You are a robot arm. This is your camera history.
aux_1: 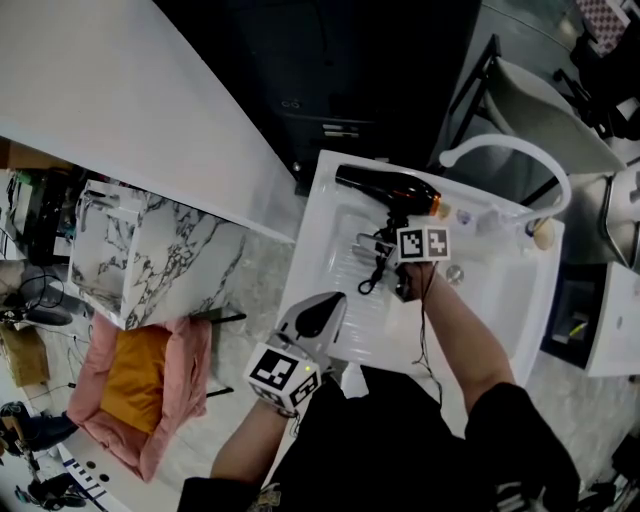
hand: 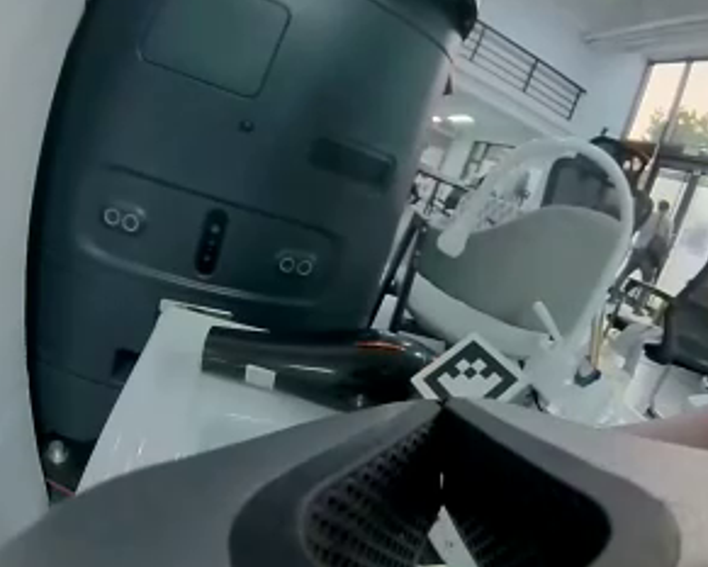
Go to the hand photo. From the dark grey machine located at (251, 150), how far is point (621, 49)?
Around 721.1 centimetres.

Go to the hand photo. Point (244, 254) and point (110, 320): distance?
Estimated: 21.7 centimetres.

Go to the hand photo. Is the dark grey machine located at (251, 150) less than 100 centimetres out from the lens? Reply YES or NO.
YES

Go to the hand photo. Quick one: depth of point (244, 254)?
Roughly 51.6 centimetres from the viewpoint.

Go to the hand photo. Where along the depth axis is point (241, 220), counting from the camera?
Close to 49.5 centimetres.

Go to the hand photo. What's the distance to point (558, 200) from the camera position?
Around 134.9 centimetres.

